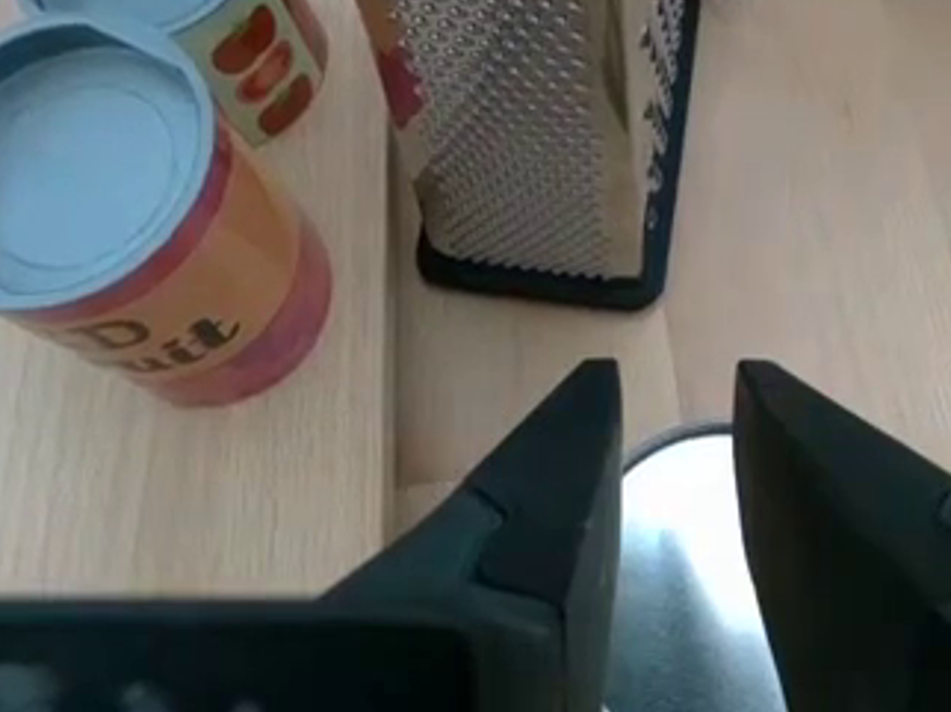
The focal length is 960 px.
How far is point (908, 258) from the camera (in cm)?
30.6
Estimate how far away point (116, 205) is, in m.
0.186
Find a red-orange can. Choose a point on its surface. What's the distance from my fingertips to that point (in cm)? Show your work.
Where the fingertips would meet: at (688, 416), depth ≈ 10.9 cm
Red-orange can: at (87, 214), depth ≈ 18.6 cm
Forward = object depth - fingertip depth = 18.6 - 10.9 = 7.7 cm
Right of the fingertips ≈ -11.0 cm
Down from the fingertips ≈ -2.6 cm
Total distance = sqrt(forward^2 + right^2 + down^2) = sqrt(7.7^2 + (-11.0)^2 + (-2.6)^2) = 13.7 cm
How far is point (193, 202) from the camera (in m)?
0.179
